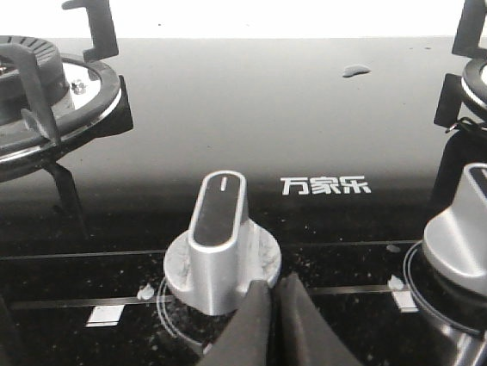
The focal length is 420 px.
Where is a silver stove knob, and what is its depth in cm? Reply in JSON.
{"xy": [225, 251], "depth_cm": 12.9}
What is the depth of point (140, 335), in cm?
15.2
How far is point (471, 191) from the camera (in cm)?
16.2
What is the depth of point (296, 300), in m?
0.097
